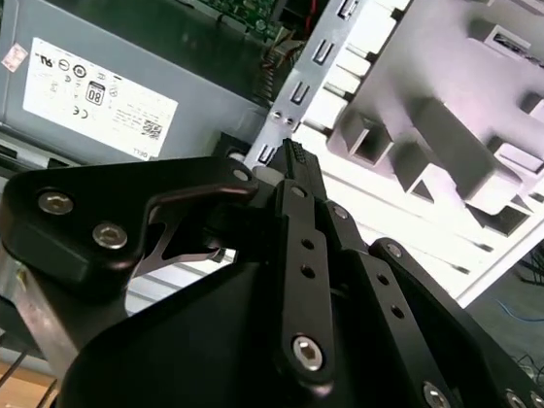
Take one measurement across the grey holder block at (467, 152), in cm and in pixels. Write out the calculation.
Real size ≈ 2.9 cm
Endpoints: (448, 172), (478, 141)
Size in the image = √((478 - 448)² + (172 - 141)²) = 43 px
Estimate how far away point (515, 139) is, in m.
0.367
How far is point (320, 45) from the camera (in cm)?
17.5
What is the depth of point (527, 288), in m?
1.608
